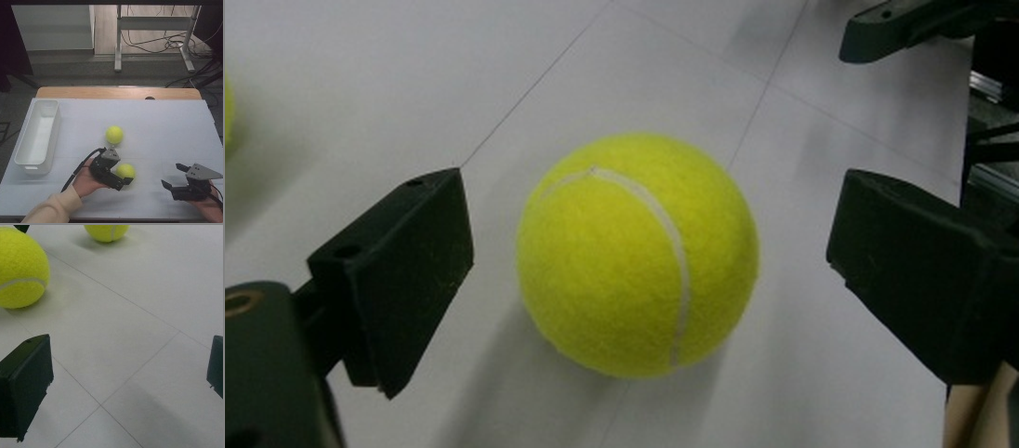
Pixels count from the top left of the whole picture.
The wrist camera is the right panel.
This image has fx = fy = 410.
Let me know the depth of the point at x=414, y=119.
16.0 cm.
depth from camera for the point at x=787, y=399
I'd estimate 14.0 cm.
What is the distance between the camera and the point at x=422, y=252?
Close to 7.5 cm.
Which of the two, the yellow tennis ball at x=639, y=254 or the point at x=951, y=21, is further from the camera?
Farther: the point at x=951, y=21
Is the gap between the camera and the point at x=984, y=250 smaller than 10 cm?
yes
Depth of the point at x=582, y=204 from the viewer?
The point at x=582, y=204 sits about 9.0 cm away.
